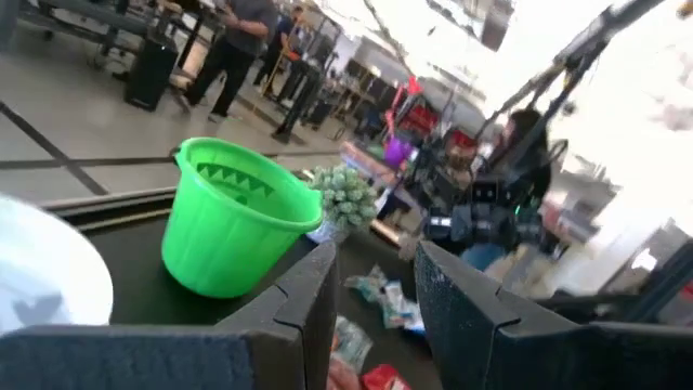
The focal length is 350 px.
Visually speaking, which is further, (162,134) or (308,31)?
(308,31)

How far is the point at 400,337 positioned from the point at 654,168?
15.414ft

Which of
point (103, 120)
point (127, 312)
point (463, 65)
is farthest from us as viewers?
point (463, 65)

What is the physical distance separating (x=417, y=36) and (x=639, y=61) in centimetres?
251.3

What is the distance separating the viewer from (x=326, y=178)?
24.61 inches

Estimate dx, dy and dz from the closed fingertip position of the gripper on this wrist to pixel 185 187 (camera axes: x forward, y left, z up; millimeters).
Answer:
(225, 166, 29)

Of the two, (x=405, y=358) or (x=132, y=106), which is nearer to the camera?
(x=405, y=358)

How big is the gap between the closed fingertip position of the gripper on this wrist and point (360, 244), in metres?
0.625

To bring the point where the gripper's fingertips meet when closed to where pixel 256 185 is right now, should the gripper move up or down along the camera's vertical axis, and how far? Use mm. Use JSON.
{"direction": "up", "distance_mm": 35}

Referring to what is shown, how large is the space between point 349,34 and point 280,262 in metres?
4.922

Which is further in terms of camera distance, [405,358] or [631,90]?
[631,90]

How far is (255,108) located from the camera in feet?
16.182

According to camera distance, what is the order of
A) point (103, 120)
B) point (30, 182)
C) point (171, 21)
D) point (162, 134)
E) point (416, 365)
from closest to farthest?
point (416, 365), point (30, 182), point (103, 120), point (162, 134), point (171, 21)

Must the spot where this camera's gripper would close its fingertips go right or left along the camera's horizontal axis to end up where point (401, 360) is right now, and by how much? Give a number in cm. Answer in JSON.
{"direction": "right", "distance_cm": 6.1}

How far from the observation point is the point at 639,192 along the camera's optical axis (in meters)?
3.892

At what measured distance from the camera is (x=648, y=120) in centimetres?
378.5

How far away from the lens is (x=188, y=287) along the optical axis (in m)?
0.365

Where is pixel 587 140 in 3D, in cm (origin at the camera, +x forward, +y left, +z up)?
(406.2, -278.9, 67.4)

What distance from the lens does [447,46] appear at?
4639mm

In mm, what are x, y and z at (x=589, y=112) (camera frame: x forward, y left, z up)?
(3992, -2767, 987)

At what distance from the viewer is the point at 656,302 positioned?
0.630 metres

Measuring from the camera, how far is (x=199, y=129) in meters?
3.430

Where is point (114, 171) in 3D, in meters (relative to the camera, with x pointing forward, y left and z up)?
(2.068, 1.395, 0.156)

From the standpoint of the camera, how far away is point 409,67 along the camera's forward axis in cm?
482.6

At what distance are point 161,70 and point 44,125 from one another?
4.094ft

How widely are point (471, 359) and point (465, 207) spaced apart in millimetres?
561

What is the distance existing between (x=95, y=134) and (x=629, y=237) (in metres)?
5.159
